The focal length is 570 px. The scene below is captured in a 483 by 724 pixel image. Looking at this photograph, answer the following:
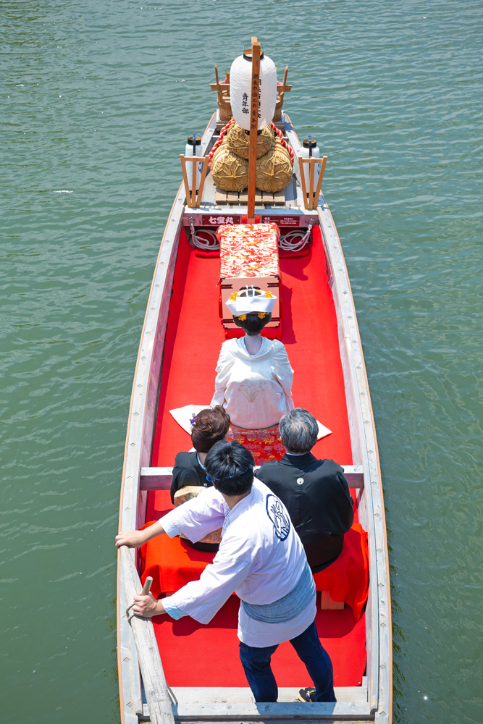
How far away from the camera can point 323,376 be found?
590 cm

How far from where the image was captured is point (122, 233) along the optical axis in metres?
9.77

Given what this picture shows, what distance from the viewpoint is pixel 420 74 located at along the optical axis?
15.0 meters

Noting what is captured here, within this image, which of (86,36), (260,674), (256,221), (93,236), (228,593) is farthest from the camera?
(86,36)

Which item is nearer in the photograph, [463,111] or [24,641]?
[24,641]

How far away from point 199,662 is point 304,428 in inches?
71.4

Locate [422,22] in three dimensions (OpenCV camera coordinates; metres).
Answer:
(5.86, -10.98, 18.31)

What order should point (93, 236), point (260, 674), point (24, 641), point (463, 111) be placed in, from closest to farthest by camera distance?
point (260, 674) < point (24, 641) < point (93, 236) < point (463, 111)

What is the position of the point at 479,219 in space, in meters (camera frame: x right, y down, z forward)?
(4.11, -2.46, 9.80)

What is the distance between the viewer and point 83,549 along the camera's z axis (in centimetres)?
541

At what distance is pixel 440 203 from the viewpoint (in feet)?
33.8

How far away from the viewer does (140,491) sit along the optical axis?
421 centimetres

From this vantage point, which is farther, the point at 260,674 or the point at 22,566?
the point at 22,566

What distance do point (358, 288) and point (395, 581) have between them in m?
4.62

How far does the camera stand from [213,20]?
18.9m

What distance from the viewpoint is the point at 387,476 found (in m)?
6.02

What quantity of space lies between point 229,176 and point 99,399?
3.60 metres

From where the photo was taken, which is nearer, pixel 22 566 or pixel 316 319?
pixel 22 566

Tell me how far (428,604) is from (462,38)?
57.5 ft

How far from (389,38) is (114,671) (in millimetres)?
18600

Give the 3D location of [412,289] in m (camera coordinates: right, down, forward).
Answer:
(2.56, -1.08, 8.46)

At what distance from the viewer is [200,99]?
47.2ft

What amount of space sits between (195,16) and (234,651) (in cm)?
2074
